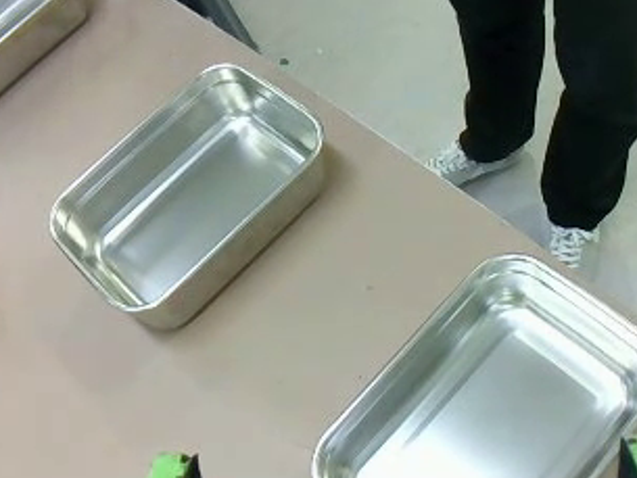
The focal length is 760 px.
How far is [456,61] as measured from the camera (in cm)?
175.5

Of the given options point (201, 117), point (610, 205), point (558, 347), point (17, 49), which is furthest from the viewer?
point (610, 205)

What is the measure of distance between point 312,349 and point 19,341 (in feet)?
0.75

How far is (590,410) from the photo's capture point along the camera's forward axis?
42.8 cm

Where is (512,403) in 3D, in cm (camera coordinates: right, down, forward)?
(11.7, 10.0, 44.0)

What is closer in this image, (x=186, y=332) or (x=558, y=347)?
(x=558, y=347)

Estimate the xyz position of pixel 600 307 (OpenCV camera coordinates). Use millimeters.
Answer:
(156, 38, 396)

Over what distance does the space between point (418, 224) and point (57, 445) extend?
29.5cm

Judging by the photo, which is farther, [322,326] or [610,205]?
[610,205]

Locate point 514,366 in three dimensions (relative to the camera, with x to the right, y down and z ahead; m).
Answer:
(0.121, 0.079, 0.450)

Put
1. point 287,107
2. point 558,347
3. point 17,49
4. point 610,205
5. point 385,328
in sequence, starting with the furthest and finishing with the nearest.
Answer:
point 610,205 → point 17,49 → point 287,107 → point 385,328 → point 558,347

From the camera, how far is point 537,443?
1.397ft

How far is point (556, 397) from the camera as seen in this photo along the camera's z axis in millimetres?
436

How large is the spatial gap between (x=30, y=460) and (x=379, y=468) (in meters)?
0.24

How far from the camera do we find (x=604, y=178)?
4.064 ft

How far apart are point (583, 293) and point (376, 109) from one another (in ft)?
4.51

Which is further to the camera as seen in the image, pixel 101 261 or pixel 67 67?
pixel 67 67

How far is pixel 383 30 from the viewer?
1857mm

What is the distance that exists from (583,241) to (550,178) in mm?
159

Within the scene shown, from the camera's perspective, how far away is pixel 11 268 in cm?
57.2

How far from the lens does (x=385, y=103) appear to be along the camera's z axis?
5.703 ft

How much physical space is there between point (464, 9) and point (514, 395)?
2.666ft

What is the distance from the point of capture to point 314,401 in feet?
1.54
